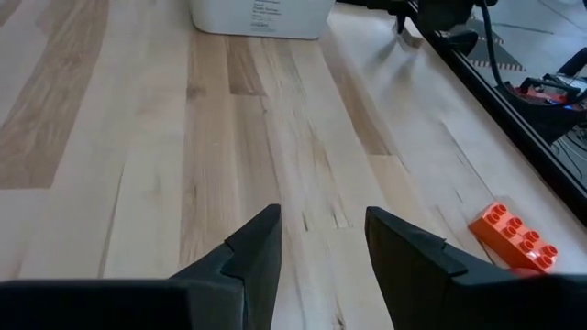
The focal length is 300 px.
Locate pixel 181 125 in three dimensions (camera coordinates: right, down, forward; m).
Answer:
(-0.108, -0.038, 0.273)

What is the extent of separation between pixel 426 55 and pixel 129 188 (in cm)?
48.2

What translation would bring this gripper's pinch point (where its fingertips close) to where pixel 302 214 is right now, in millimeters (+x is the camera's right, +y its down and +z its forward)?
(-8, 21, 133)

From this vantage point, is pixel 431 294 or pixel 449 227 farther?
pixel 449 227

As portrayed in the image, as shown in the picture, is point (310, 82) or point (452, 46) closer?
point (310, 82)

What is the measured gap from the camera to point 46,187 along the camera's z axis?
20.6 cm

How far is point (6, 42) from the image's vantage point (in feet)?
0.935

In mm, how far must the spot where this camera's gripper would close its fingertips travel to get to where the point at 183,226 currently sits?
141

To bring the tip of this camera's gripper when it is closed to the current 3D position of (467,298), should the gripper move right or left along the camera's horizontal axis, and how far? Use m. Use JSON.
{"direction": "right", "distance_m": 0.019}

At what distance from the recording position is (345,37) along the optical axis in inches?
18.39

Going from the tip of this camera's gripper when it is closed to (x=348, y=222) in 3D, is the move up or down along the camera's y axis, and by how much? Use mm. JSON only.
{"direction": "down", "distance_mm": 28}

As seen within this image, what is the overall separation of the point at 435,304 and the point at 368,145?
0.863 ft

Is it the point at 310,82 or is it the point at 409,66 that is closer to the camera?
the point at 310,82

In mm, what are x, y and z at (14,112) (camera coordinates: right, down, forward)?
(-230, -44, 238)

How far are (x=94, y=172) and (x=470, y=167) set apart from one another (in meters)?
0.366

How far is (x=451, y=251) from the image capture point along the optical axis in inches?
2.75

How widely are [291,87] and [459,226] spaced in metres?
0.229

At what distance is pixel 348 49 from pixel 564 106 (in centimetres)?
171.8

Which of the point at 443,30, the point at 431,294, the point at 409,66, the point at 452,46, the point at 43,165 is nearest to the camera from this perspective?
the point at 431,294

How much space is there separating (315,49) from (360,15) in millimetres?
187

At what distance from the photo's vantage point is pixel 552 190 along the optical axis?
1.130ft

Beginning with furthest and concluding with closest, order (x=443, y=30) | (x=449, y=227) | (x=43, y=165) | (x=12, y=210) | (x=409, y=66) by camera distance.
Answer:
(x=409, y=66), (x=443, y=30), (x=449, y=227), (x=43, y=165), (x=12, y=210)

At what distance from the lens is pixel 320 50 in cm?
42.0

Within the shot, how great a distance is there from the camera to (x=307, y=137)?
0.990ft

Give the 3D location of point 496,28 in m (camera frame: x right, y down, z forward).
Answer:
(2.170, -1.508, 3.230)

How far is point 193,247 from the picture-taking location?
0.205m

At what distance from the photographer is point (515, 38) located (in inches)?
124.89
